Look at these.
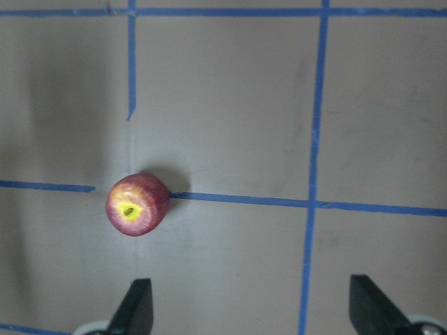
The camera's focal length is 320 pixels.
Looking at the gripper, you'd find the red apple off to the left in this shot.
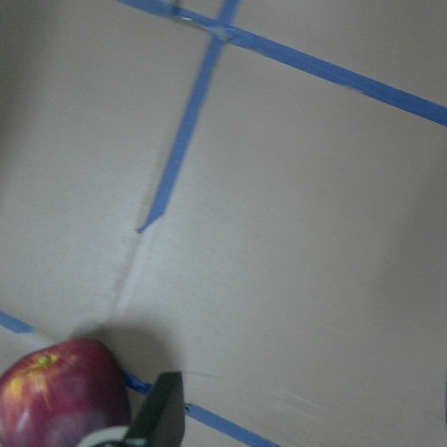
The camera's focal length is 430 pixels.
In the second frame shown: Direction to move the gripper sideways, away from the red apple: right.
